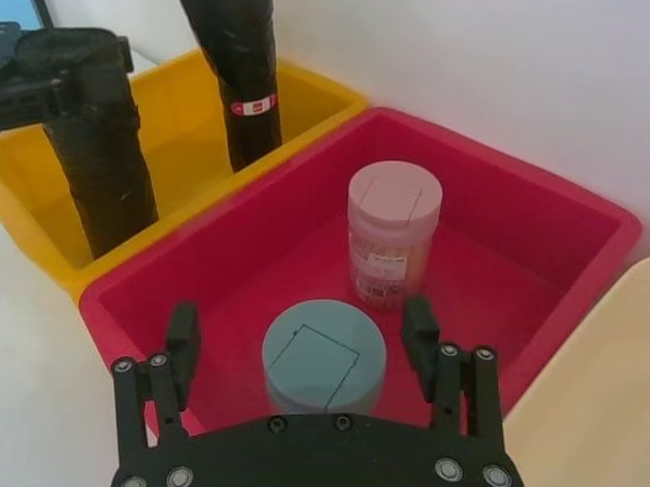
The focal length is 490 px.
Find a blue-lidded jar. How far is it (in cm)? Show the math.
Location: (323, 361)
Endpoints: (263, 355), (385, 357)
Size in pixels = √((385 − 263)² + (357 − 355)²) = 122 px
Physical size ≈ 4.7 cm
Depth = focal length × physical size ÷ size in pixels = 490 × 4.7 ÷ 122 = 18.9 cm
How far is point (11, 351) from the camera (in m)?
0.30
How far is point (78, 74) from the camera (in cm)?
22.8
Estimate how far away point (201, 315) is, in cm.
29.8
